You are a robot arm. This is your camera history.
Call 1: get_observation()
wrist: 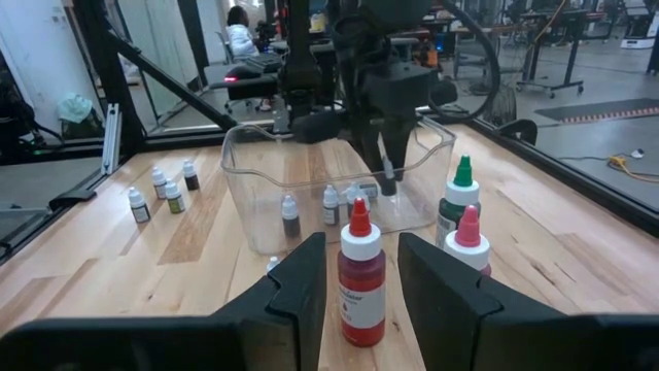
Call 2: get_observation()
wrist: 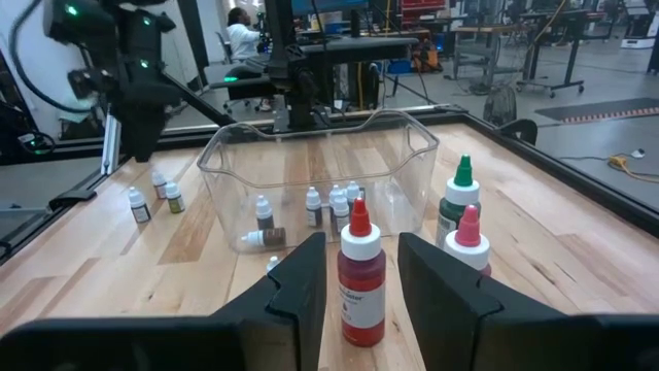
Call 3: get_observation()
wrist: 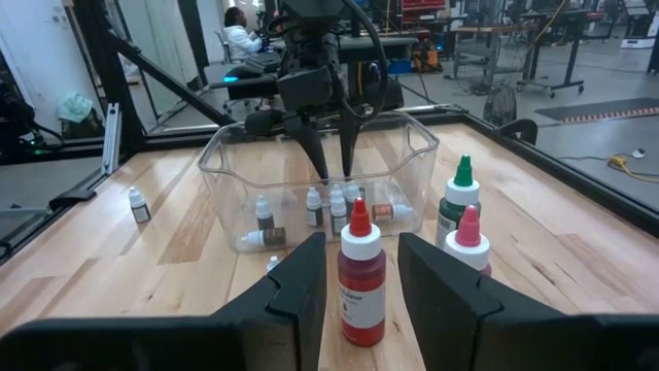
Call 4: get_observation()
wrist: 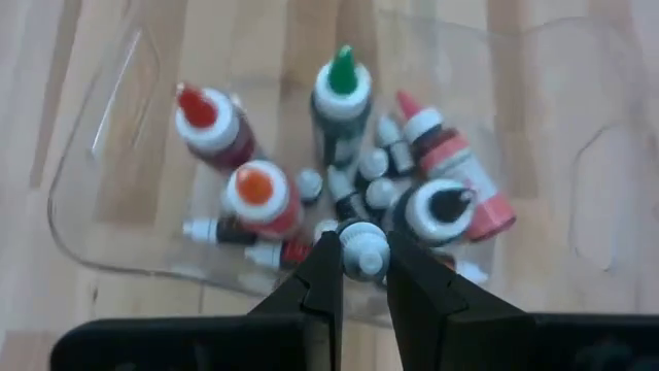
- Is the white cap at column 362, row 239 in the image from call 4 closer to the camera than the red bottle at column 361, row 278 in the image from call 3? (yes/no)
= Yes.
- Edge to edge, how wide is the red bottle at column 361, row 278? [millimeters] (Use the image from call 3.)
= 33
